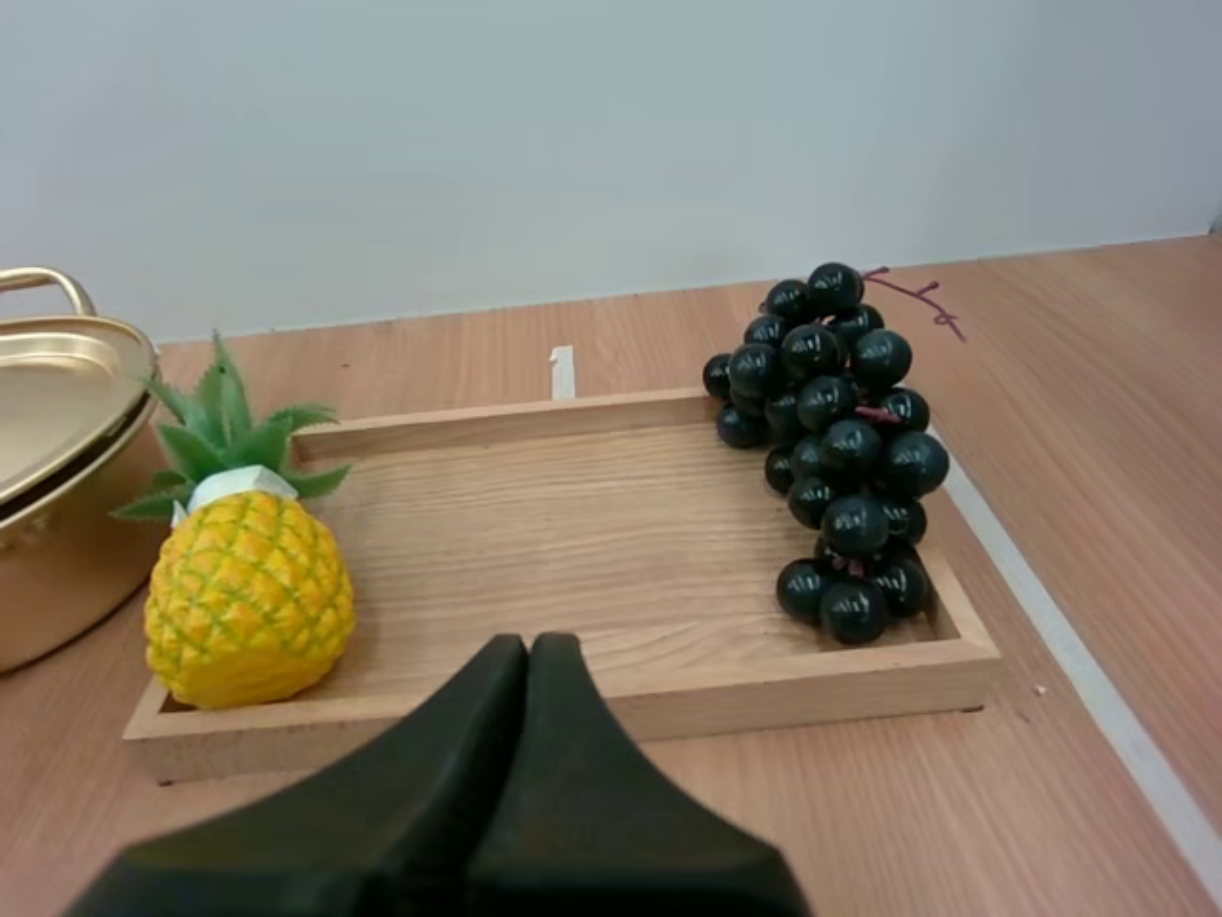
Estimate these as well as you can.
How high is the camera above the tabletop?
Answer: 0.211 m
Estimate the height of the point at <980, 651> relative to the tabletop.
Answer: 0.024 m
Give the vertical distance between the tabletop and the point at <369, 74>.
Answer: 0.140 m
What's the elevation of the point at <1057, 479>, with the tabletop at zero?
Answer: 0.000 m
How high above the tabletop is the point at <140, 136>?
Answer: 0.122 m
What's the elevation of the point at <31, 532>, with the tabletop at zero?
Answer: 0.058 m
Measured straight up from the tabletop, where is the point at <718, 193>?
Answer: 0.057 m
